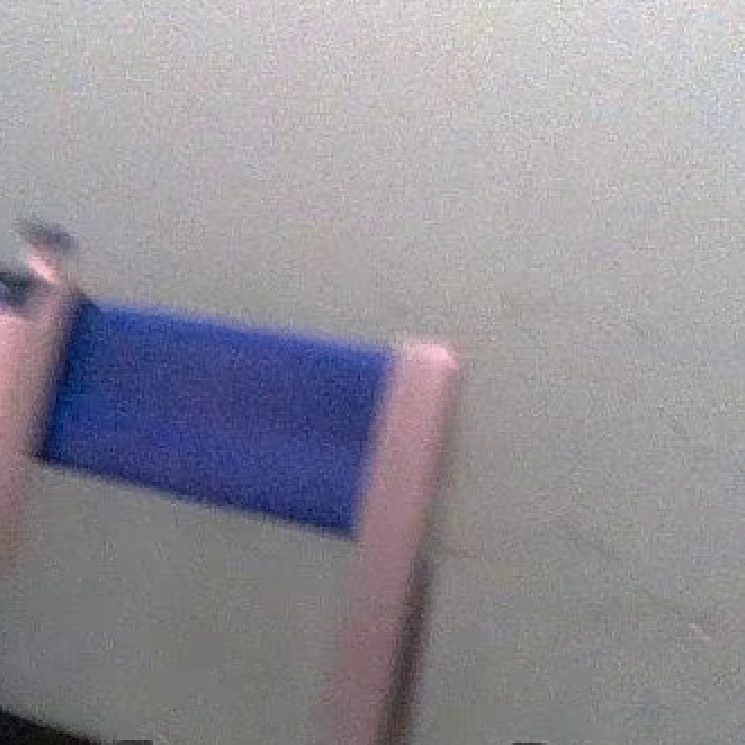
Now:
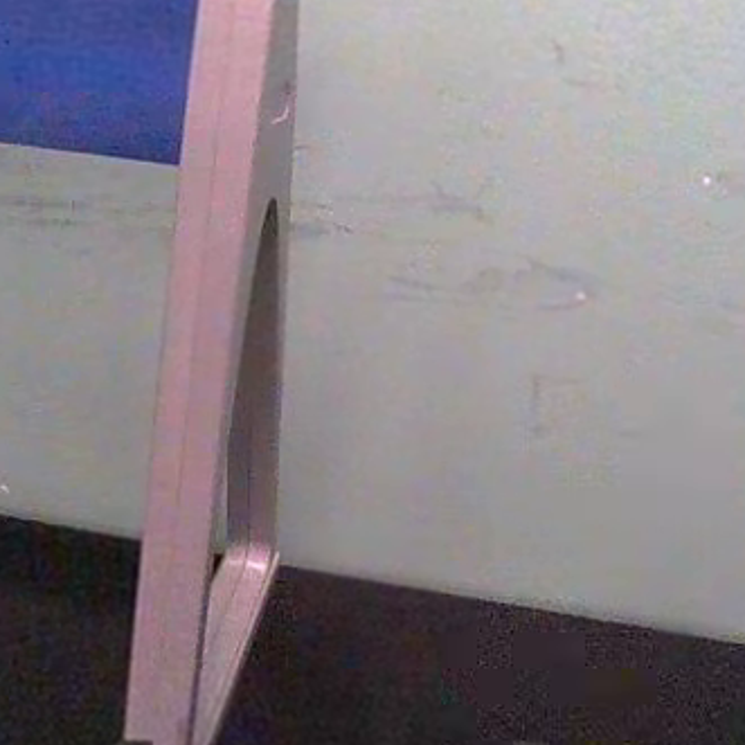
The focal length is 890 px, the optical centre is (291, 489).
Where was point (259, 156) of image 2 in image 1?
[427, 531]
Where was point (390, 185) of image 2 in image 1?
[536, 517]
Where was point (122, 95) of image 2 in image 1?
[321, 477]
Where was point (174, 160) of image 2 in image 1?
[356, 519]
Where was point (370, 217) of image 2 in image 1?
[517, 541]
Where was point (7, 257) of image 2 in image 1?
[202, 548]
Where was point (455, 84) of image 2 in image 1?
[596, 440]
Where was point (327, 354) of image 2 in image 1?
[473, 654]
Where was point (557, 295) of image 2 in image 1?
[690, 622]
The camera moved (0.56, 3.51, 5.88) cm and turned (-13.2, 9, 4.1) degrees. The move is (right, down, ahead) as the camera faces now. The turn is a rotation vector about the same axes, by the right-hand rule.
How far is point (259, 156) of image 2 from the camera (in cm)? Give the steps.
Match in image 1: (427, 531)
Lens distortion: small
Corrected for the turn = (427, 531) rotated by (13.2, -9, -4.1) degrees = (282, 320)
Parallax in y = 320 − 156 = 164 px
Pixels from centre = 320 − 489 = -169 px
Depth = (focal length × move down − pixels from centre × move ahead) ÷ parallax = (890 × 3.51 − (-169) × 5.88) ÷ 164 = (3123.9 − (-993.72)) ÷ 164 = 4117.62 ÷ 164 = 25.1 cm
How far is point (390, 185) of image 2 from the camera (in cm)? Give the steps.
Match in image 1: (536, 517)
Lens distortion: small
Corrected for the turn = (536, 517) rotated by (13.2, -9, -4.1) degrees = (388, 299)
Parallax in y = 299 − 185 = 114 px
Pixels from centre = 299 − 489 = -190 px
Depth = (focal length × move down − pixels from centre × move ahead) ÷ parallax = (890 × 3.51 − (-190) × 5.88) ÷ 114 = (3123.9 − (-1117.2)) ÷ 114 = 4241.1 ÷ 114 = 37.2 cm
